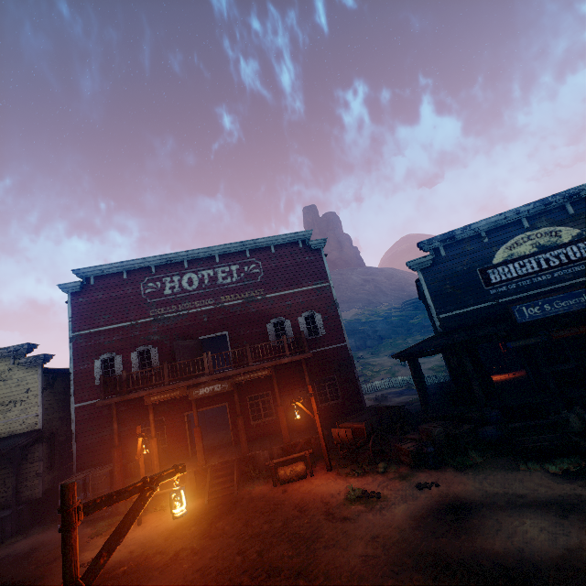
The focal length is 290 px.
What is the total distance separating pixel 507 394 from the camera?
13.1 metres

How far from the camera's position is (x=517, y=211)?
13.6 meters

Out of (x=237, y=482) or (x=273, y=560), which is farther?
(x=237, y=482)

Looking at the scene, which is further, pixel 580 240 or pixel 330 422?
pixel 330 422

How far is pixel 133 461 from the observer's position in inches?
614

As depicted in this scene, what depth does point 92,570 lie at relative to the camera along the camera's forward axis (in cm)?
368

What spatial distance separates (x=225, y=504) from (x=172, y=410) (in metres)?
7.03

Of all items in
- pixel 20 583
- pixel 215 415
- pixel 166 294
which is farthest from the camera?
pixel 215 415

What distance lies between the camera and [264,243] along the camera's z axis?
63.9ft

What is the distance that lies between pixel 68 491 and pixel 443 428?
1096cm

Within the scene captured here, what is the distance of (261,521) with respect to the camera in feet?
29.6

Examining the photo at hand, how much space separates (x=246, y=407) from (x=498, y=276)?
576 inches

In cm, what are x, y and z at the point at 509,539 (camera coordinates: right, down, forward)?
(433, 494, 586)

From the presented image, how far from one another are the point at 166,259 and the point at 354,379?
1392cm

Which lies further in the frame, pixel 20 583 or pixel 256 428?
pixel 256 428

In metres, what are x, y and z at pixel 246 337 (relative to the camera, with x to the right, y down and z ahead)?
(-2.82, 2.71, 17.88)

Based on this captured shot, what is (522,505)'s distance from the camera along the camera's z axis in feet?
22.4

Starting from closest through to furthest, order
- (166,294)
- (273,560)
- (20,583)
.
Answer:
(273,560) < (20,583) < (166,294)

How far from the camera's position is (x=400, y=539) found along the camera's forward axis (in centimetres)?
662

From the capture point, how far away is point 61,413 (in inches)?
679

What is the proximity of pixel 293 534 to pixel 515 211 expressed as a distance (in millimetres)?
15619

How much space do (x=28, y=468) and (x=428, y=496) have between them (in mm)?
18899

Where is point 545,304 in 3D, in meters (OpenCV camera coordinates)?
(9.75, 0.44, 11.33)
